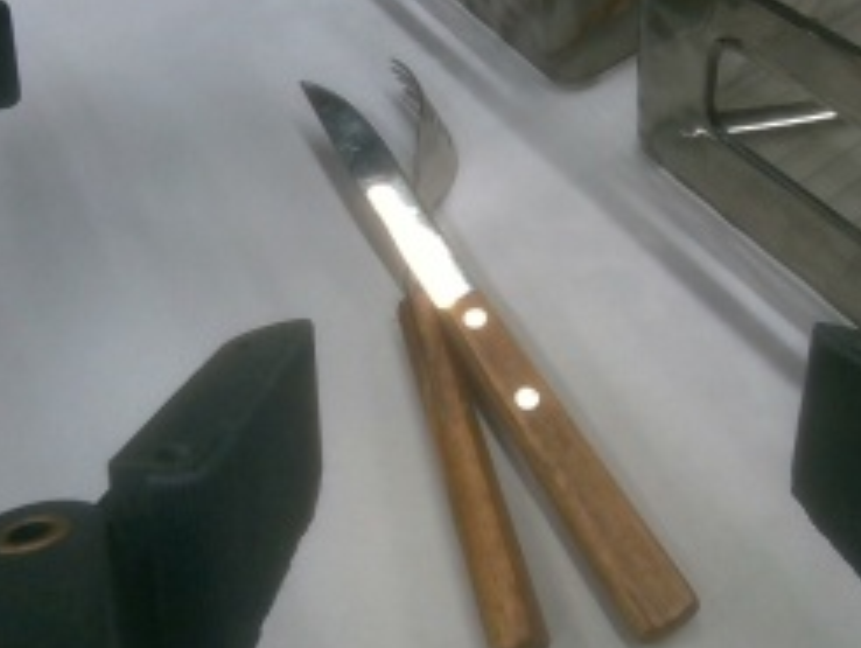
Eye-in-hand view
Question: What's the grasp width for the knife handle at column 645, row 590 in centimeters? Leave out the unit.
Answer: 1.4

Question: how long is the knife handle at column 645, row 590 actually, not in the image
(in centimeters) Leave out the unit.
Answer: 9.6

